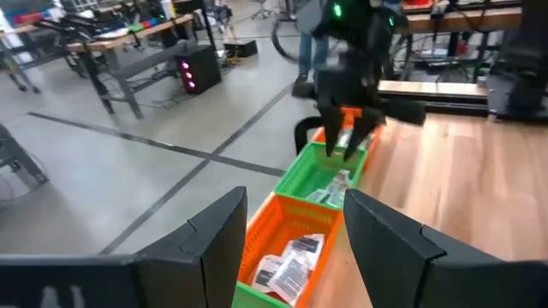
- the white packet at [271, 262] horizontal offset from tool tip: left: 0.7 in
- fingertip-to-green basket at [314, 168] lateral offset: right: 2.5 in
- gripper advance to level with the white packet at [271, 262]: 8.8 in
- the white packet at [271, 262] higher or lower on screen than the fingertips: lower
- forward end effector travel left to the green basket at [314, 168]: 16.1 in
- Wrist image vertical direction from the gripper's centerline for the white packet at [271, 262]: down
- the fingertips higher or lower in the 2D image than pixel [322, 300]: higher
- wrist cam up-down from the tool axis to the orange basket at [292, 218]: down: 7.4 in
